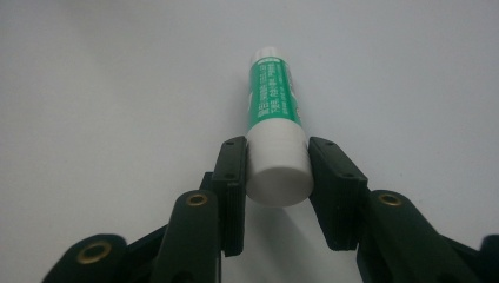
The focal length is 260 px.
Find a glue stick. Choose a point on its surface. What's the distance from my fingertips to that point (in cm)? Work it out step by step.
Where the fingertips would meet: at (269, 156), depth ≈ 11.2 cm
Glue stick: at (279, 179), depth ≈ 8.0 cm
Ahead = object depth − fingertip depth = 8.0 − 11.2 = -3.2 cm
Right of the fingertips ≈ 0.0 cm
Down from the fingertips ≈ 0.5 cm
Distance = √(ahead² + right² + down²) = √((-3.2)² + 0.0² + 0.5²) = 3.2 cm
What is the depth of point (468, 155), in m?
0.144
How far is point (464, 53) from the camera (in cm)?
19.4
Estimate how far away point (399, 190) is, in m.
0.131
